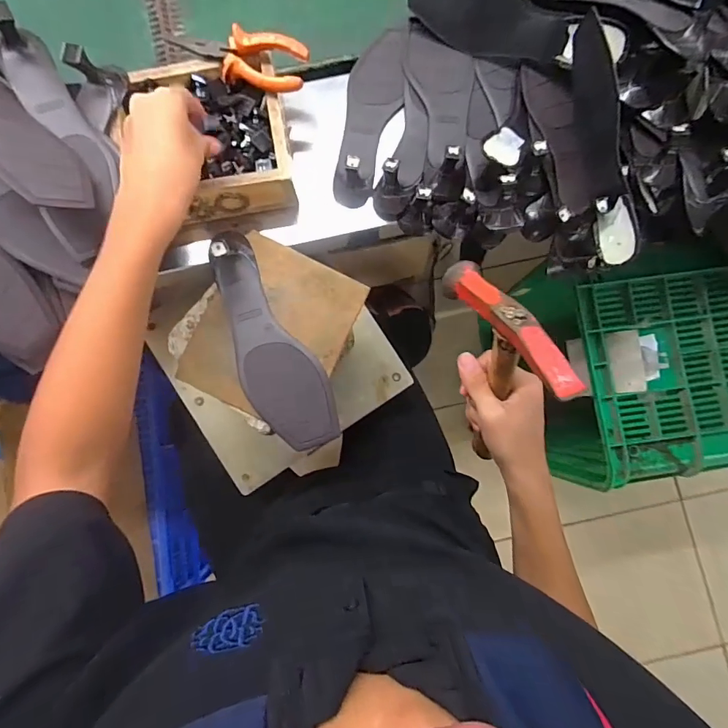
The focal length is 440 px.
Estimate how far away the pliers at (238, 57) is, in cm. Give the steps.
Edges: (175, 46), (298, 77)
Real span across the view ≈ 13.3 cm
Span in the image = sqrt((298 - 175)^2 + (77 - 46)^2) = 127 px
Depth = focal length * real span / span in the image = 440 * 13.3 / 127 = 46.1 cm
